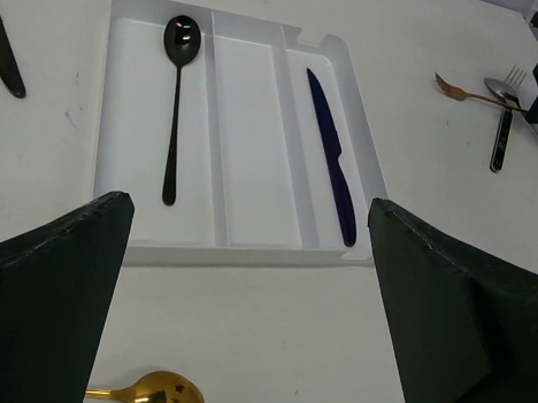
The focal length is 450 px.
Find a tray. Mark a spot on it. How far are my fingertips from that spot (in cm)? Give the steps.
Where the fingertips would meet: at (247, 207), depth ≈ 14.9 cm
Tray: at (254, 204), depth ≈ 40.7 cm
Forward = object depth − fingertip depth = 40.7 − 14.9 = 25.8 cm
Right of the fingertips ≈ -0.4 cm
Down from the fingertips ≈ 2.7 cm
Straight-line distance = √(forward² + right² + down²) = √(25.8² + (-0.4)² + 2.7²) = 25.9 cm
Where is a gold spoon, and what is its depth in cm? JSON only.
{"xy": [164, 400], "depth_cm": 29.9}
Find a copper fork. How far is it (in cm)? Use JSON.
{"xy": [458, 94], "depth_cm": 61.0}
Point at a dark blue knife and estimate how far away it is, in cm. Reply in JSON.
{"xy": [330, 140], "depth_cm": 47.8}
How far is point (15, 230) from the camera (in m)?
0.326
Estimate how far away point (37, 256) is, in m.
0.093
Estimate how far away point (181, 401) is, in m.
0.302
